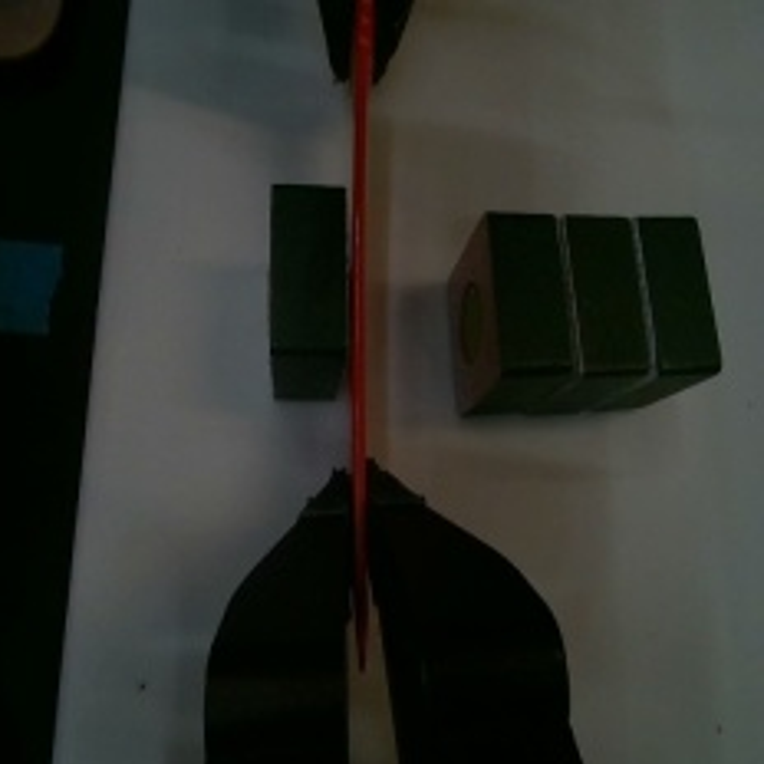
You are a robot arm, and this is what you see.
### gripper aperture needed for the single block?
19 millimeters

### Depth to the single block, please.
126 millimeters

